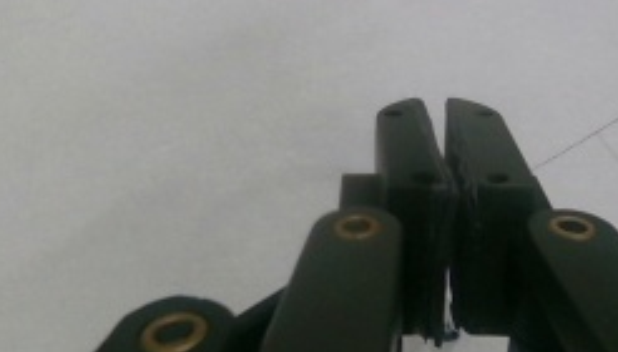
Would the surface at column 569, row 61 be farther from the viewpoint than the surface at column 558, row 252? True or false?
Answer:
True
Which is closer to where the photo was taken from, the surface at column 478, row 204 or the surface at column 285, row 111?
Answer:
The surface at column 478, row 204
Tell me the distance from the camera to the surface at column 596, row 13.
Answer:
204 mm
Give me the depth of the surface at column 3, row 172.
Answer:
184 mm
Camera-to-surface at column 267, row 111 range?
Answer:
190 mm
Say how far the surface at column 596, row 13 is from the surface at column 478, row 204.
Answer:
165 mm
